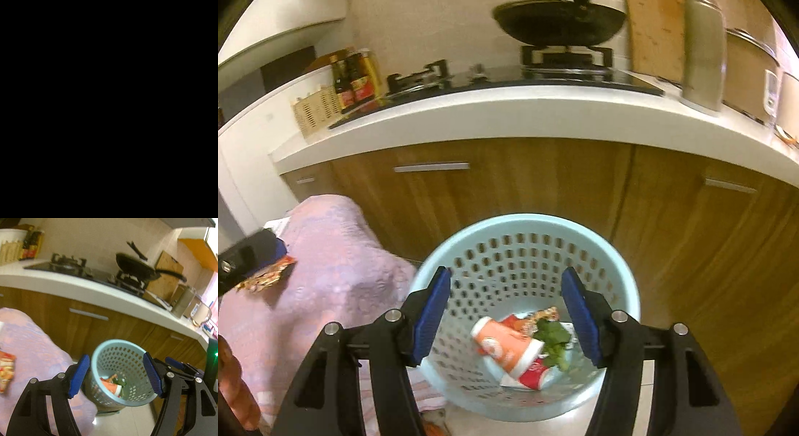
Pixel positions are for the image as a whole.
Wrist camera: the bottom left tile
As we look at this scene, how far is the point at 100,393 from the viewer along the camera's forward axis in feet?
0.925

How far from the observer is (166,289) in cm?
84.6

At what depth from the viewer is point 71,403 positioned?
0.459ft

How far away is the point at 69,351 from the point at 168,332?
0.520 m

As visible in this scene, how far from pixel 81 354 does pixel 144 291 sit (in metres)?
0.518

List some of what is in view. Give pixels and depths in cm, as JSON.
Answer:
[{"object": "pink-lilac patterned cloth", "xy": [37, 352], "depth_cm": 18.7}]

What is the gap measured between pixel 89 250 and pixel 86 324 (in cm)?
65.4

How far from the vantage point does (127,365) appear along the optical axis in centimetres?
47.3

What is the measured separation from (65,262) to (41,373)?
0.526 metres

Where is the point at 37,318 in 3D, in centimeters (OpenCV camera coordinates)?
(-29.0, -3.6, 34.7)

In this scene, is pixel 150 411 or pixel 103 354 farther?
pixel 150 411

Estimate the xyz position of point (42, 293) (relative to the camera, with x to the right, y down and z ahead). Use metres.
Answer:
(-0.230, -0.114, 0.287)

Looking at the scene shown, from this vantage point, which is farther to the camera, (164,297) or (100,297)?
(164,297)

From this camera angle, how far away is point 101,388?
0.234 m

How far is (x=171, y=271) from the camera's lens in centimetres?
33.1

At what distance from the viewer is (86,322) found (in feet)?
1.268

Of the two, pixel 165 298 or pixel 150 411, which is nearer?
pixel 150 411

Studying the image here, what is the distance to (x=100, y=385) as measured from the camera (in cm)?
24.0
